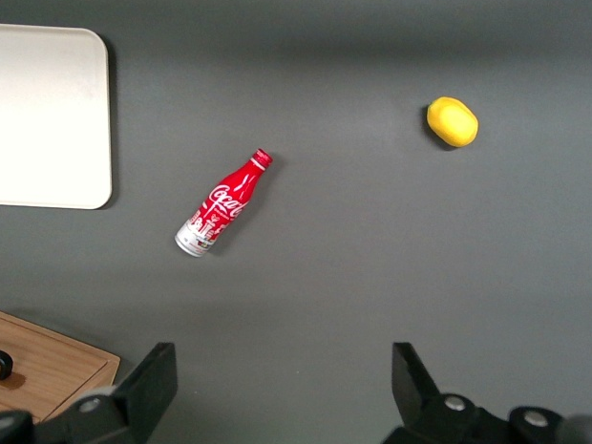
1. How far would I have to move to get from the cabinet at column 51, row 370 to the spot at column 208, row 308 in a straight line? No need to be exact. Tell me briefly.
Roughly 24 centimetres in a straight line.
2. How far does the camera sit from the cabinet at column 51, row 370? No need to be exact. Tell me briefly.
Roughly 55 centimetres.
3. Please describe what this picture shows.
The picture shows a grey surface holding a red and white Coca-Cola bottle, a yellow lemon-like object, a pale tray and part of a wooden unit with a black knob, with two black gripper fingers at the bottom edge.
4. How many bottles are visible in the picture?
There is one bottle visible.
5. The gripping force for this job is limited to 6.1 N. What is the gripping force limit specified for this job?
6.1 N
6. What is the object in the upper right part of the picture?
It is a yellow, rounded object that resembles a lemon.
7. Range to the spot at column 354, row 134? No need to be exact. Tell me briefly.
56 centimetres or so.
